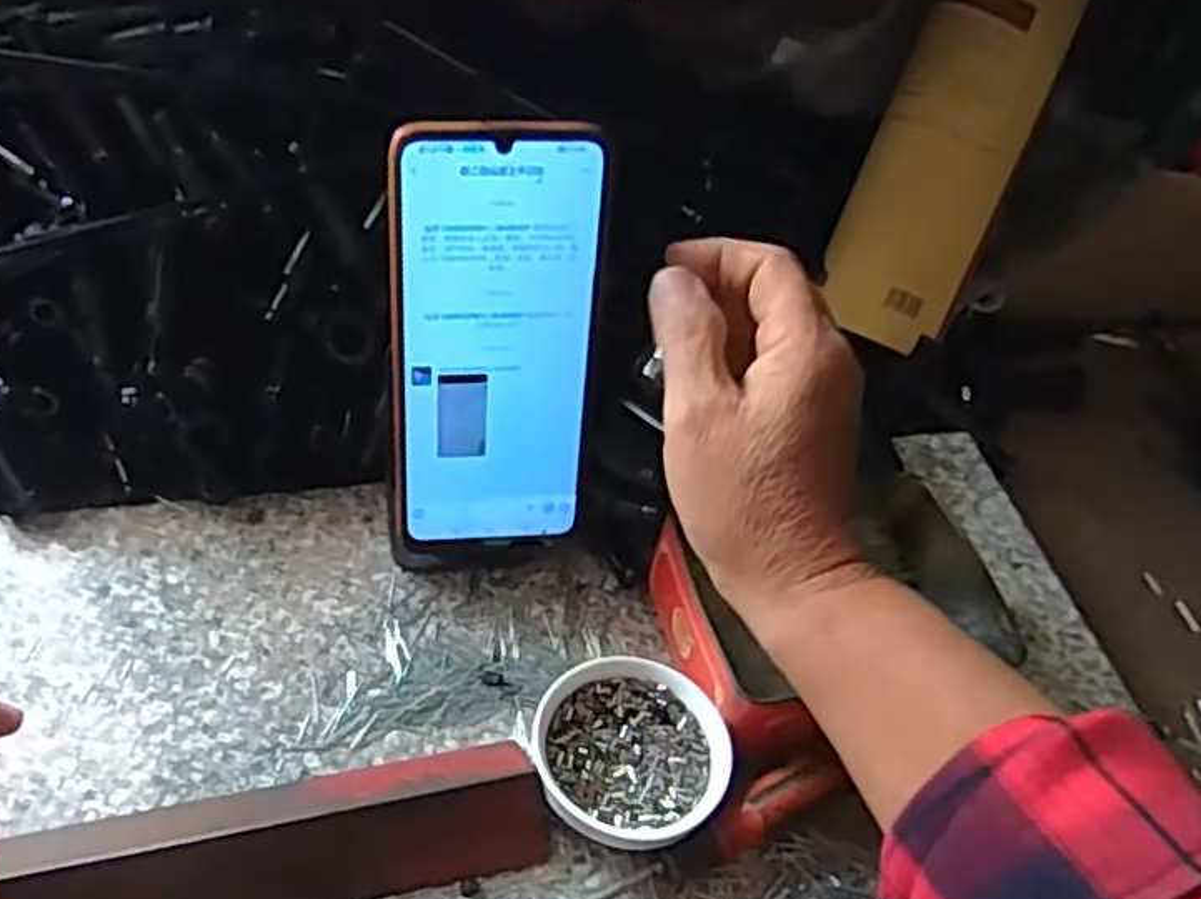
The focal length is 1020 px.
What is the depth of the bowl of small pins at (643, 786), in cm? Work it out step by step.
Opposite edges: (530, 750), (733, 750)
True size ≈ 7.7 cm
Size in the image = 733 - 530 = 203 px
Depth = focal length × true size / size in the image = 1020 × 7.7 / 203 = 38.7 cm
